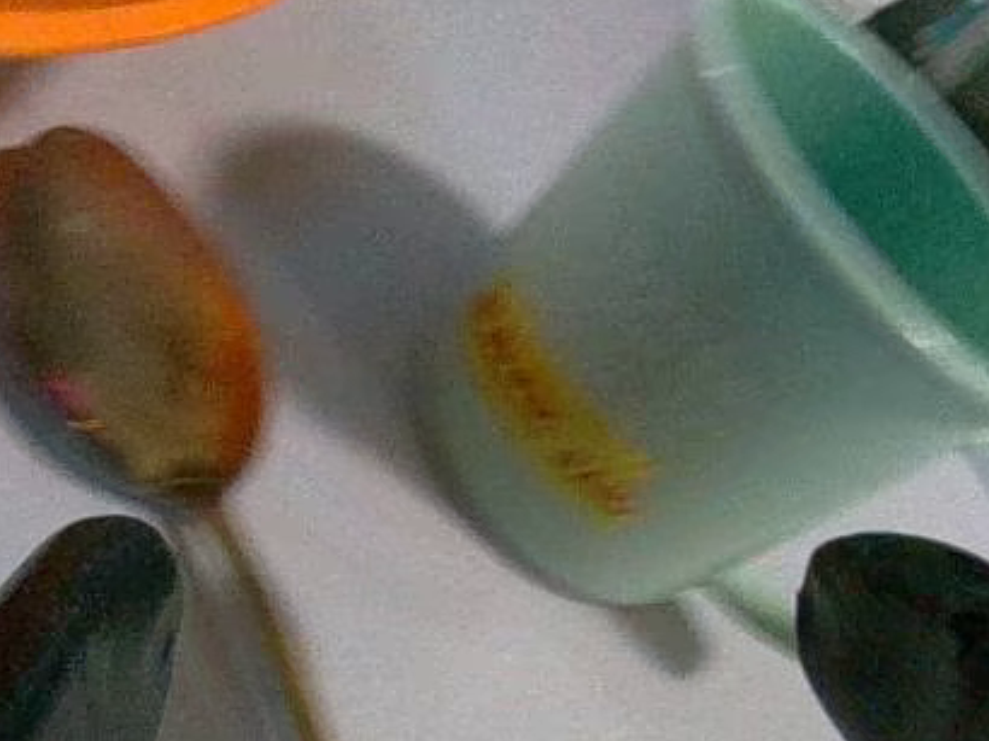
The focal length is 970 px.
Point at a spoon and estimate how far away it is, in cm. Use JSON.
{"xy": [162, 457], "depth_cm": 12.8}
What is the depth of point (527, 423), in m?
0.151
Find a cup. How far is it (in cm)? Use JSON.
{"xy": [732, 322], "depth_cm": 12.1}
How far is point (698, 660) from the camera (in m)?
0.170
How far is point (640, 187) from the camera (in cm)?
12.8
